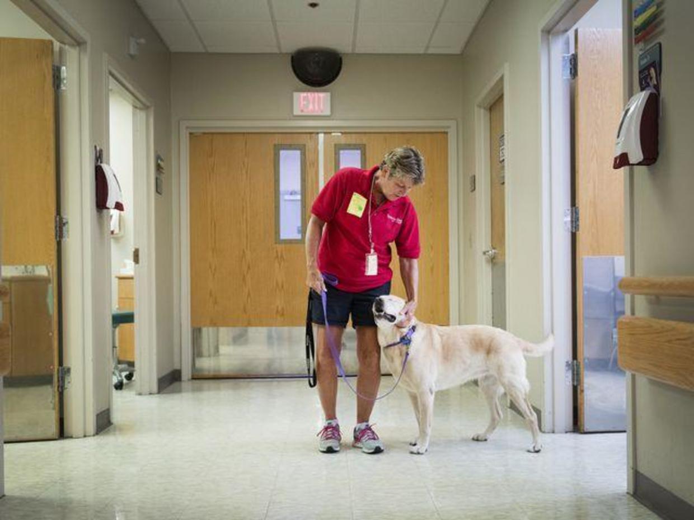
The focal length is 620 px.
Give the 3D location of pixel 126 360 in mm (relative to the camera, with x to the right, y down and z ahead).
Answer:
(-1904, 873, 5371)

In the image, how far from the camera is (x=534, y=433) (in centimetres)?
276

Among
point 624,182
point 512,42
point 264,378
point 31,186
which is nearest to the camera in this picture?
point 624,182

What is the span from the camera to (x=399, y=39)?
467 centimetres

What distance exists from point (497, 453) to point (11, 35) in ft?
10.7

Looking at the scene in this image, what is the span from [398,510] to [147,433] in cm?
166

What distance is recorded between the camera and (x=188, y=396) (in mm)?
4285

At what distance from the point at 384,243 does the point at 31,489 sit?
1.72m

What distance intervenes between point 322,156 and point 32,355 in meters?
2.69

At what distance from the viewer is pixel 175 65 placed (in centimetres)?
495

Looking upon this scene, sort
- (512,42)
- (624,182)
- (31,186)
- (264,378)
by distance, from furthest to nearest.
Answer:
(264,378) → (512,42) → (31,186) → (624,182)

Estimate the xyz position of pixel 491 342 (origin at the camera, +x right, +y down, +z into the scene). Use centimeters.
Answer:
(65, 37, 279)

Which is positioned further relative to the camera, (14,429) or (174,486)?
(14,429)

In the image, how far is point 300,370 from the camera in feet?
16.6

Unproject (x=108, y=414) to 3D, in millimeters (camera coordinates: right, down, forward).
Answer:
(-1304, 845, 3395)

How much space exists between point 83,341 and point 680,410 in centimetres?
266

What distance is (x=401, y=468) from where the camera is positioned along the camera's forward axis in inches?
100

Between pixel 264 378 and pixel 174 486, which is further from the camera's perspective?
pixel 264 378

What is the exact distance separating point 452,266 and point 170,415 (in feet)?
8.13

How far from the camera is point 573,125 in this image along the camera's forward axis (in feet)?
10.3

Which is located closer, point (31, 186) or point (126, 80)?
point (31, 186)

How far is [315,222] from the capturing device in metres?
2.77

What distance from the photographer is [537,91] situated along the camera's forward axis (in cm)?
319
